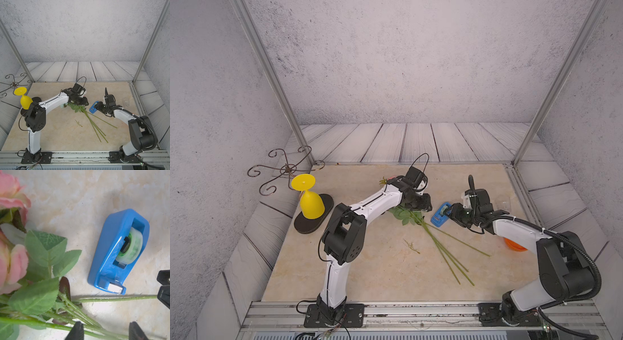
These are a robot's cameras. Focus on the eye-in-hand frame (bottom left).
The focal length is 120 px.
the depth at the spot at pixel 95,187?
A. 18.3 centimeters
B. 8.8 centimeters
A
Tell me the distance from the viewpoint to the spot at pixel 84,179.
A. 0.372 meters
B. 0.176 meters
B
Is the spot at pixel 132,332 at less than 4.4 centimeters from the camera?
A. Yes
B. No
B
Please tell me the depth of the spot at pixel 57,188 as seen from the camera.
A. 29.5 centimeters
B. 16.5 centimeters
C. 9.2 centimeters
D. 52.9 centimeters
B
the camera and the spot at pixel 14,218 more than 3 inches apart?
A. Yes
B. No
A
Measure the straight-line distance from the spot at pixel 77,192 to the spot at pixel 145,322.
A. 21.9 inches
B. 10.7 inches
B
